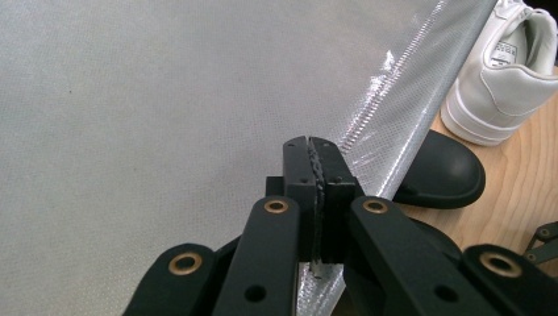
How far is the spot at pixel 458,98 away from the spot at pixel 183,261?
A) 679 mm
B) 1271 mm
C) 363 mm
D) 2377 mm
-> C)
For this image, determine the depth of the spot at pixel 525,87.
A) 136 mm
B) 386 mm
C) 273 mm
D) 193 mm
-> C)
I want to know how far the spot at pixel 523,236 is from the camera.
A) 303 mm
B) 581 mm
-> A)
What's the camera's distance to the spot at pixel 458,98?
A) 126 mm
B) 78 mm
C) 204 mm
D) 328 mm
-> D)
